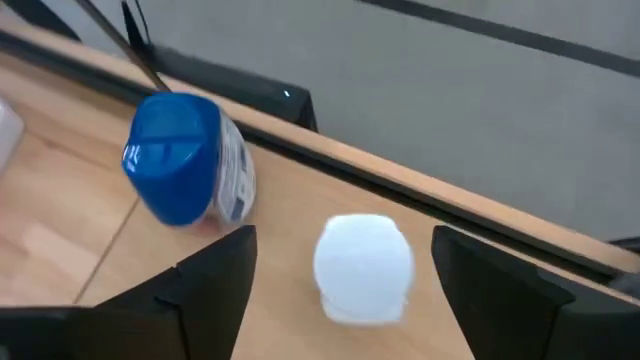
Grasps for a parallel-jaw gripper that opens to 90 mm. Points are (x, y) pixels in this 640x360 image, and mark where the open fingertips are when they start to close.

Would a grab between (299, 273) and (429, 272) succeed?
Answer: Yes

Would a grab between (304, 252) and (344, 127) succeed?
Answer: No

